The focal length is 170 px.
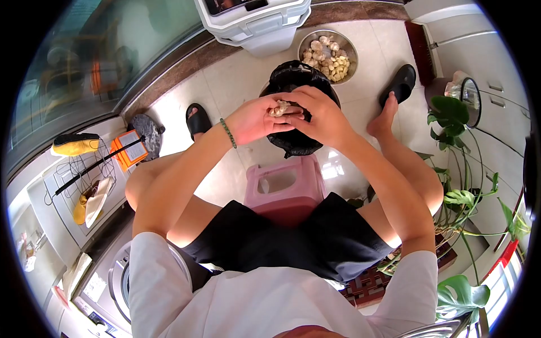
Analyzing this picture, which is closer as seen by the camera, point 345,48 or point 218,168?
point 345,48

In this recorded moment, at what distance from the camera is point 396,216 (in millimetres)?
257

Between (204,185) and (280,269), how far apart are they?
70.9 cm

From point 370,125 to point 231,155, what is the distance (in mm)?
652

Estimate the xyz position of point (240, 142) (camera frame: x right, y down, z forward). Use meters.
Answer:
(-0.060, -0.062, 0.317)

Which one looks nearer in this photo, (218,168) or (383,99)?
(383,99)

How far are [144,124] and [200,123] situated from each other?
0.37 m

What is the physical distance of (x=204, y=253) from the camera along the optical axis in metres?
0.37

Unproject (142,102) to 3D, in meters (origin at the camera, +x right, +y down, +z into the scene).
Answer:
(-0.703, -0.395, 0.678)

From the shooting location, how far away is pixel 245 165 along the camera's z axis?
810mm

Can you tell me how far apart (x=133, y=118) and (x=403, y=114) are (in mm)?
1424

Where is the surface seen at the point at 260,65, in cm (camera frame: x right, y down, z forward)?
(-4.8, -45.1, 60.9)

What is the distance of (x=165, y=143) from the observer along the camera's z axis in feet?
2.62

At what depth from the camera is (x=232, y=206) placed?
0.47 m

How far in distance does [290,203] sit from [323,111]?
0.33 metres

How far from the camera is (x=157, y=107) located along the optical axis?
70.5 cm

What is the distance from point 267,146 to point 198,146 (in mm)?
499

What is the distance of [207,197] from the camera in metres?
0.96

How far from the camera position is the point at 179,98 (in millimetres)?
682

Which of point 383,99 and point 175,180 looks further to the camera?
point 383,99

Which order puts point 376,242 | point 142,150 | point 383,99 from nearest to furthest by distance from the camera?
point 376,242
point 383,99
point 142,150

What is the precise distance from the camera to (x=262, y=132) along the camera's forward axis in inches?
13.06

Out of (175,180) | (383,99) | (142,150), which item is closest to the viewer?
(175,180)
